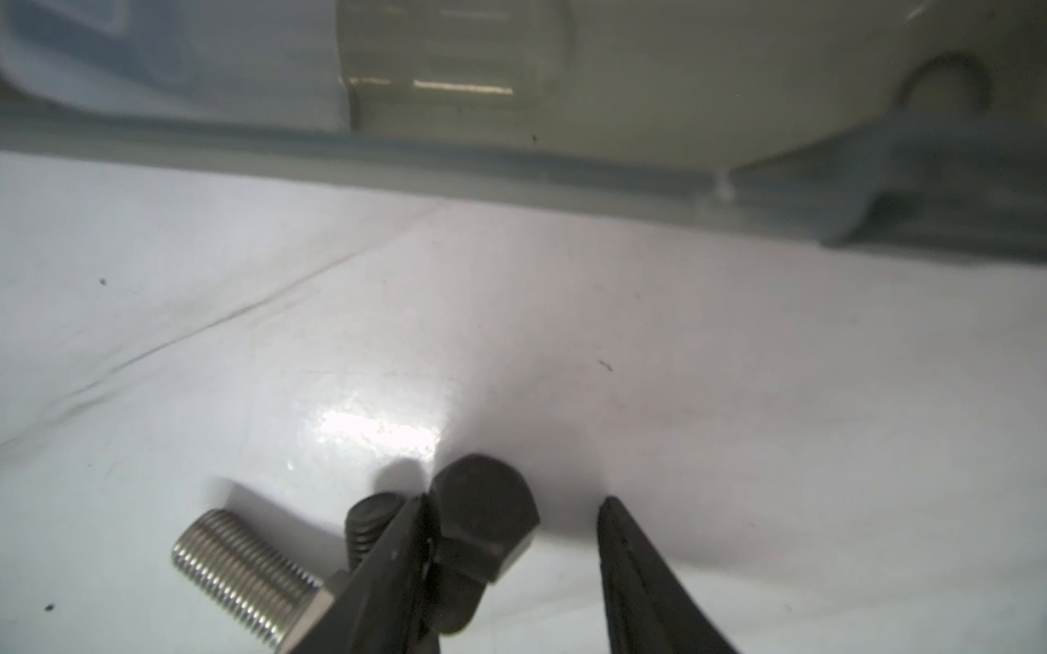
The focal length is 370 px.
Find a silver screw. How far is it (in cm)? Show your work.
Location: (243, 572)
Endpoints: (187, 528), (296, 615)
Span in the image = sqrt((296 - 187)^2 + (615 - 528)^2) = 139 px
Physical span: about 3.8 cm
Depth = focal length * physical span / span in the image = 370 * 3.8 / 139 = 10.1 cm
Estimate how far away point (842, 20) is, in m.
0.070
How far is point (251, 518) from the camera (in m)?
0.112
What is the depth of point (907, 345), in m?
0.080
